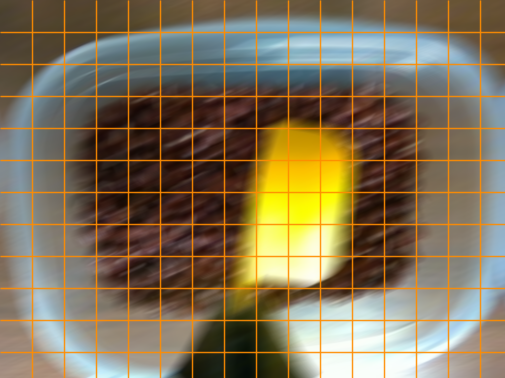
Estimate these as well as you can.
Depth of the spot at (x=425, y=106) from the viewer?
18.1cm.
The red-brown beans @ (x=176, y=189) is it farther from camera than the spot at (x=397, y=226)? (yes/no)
No.
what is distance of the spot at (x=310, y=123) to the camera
13.7cm.
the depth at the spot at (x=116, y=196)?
12.4cm.
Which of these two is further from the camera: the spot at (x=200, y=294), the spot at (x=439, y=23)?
The spot at (x=439, y=23).
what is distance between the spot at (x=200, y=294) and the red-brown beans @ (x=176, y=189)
4.3cm.
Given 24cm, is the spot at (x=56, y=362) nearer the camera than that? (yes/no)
Yes.
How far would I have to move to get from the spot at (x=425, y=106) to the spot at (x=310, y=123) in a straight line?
8.3cm.
